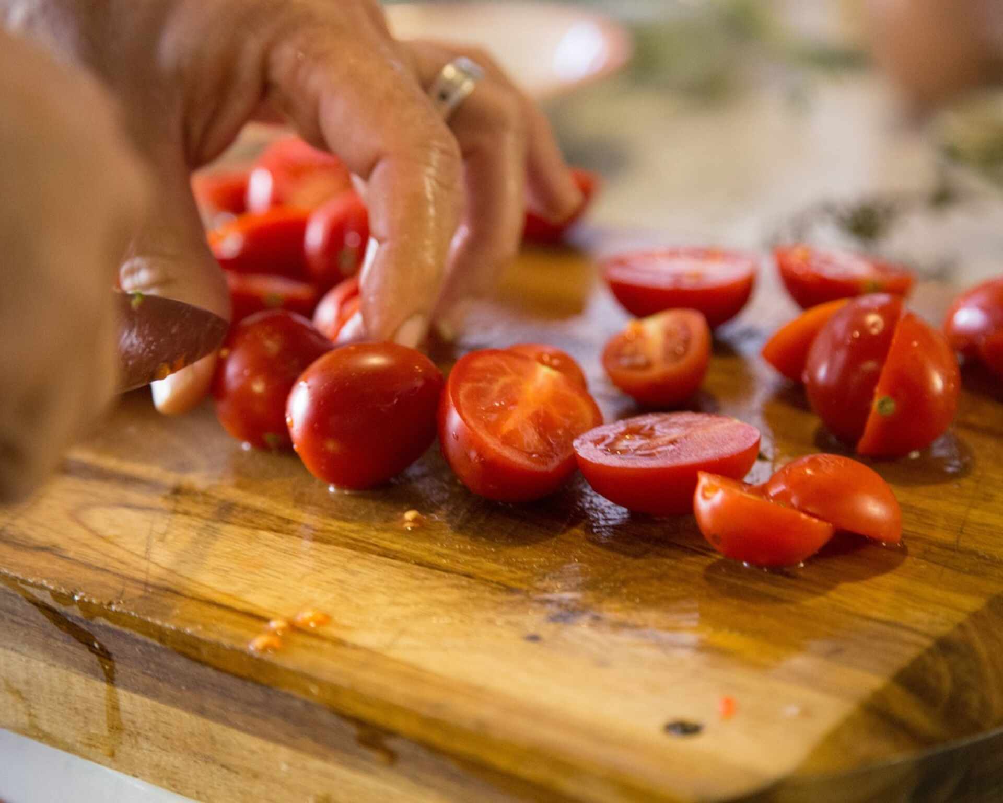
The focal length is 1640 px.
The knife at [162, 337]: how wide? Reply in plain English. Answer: Probably around 0.023 m.
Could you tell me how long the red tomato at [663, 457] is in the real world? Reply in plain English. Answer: That's around 0.036 m.
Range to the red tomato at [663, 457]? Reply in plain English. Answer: Maybe 0.327 m.
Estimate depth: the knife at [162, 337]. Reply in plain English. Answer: The camera is 0.347 m from the knife at [162, 337].
